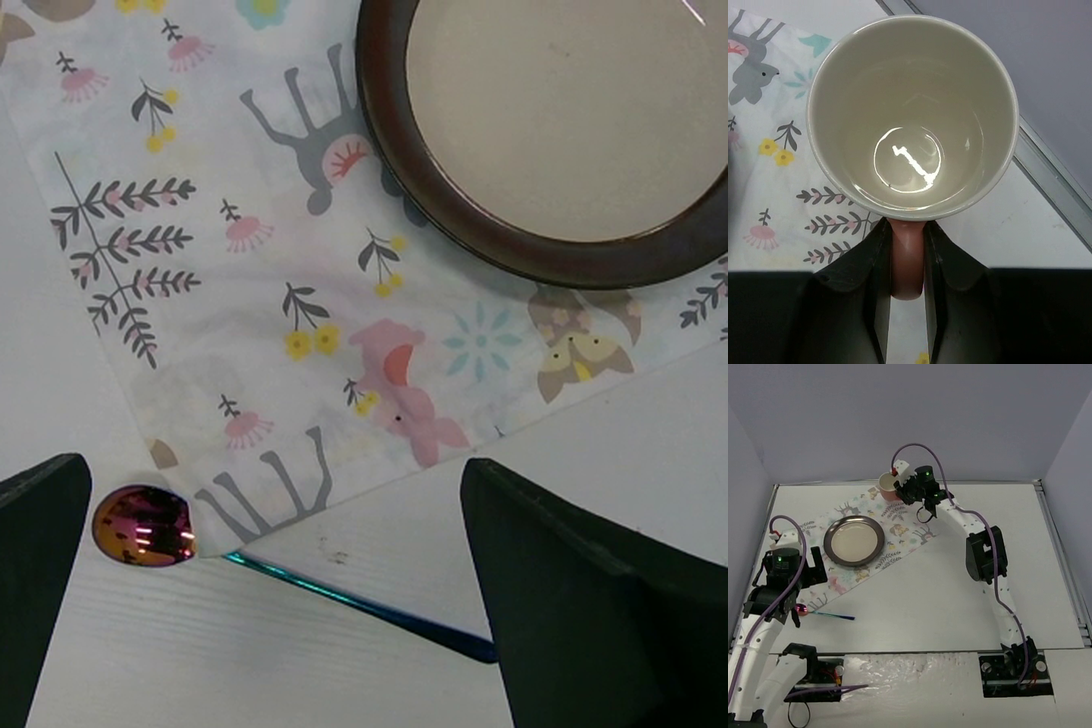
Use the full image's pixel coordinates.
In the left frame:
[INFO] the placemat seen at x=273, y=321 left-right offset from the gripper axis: 0.3 in to the left
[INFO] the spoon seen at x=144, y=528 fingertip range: 6.3 in
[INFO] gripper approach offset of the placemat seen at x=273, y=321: 5.8 in
